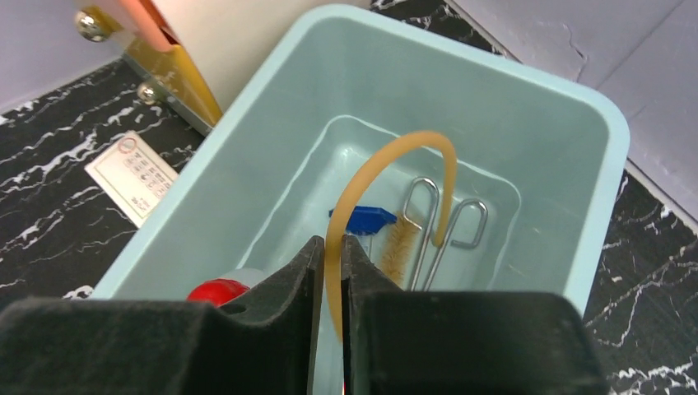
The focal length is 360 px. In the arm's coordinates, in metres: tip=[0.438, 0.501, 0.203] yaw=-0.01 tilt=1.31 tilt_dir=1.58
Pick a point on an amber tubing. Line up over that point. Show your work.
Amber tubing: pixel (332, 250)
Going straight down, the gripper lands at: (330, 243)
Error right in the image ≈ 0.001 m
Error up in the image ≈ -0.004 m
Image right, in the arm's axes = (cos(yaw), sin(yaw)) = (cos(-0.01), sin(-0.01)) = (1.000, -0.010)
Image up, in the arm's axes = (-sin(yaw), cos(yaw)) = (0.010, 1.000)
Move = error right · image right + error up · image up = 0.001 · (1.000, -0.010) + (-0.004) · (0.010, 1.000) = (0.001, -0.004) m
Target = tip + move = (0.438, 0.501) + (0.001, -0.004) = (0.439, 0.497) m
Length of the move = √(0.001² + (-0.004)²) = 0.004 m
Lined up before the move (within 0.02 m)? 0.004 < 0.02, so yes
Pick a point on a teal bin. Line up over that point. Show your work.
Teal bin: pixel (362, 80)
Going straight down, the gripper lands at: (330, 243)
Error right in the image ≈ 0.016 m
Error up in the image ≈ 0.155 m
Image right, in the arm's axes = (cos(yaw), sin(yaw)) = (cos(-0.01), sin(-0.01)) = (1.000, -0.010)
Image up, in the arm's axes = (-sin(yaw), cos(yaw)) = (0.010, 1.000)
Move = error right · image right + error up · image up = 0.016 · (1.000, -0.010) + 0.155 · (0.010, 1.000) = (0.018, 0.155) m
Target = tip + move = (0.438, 0.501) + (0.018, 0.155) = (0.456, 0.656) m
Length of the move = √(0.018² + 0.155²) = 0.156 m
Lined up before the move (within 0.02 m)? 0.156 ≥ 0.02, so no
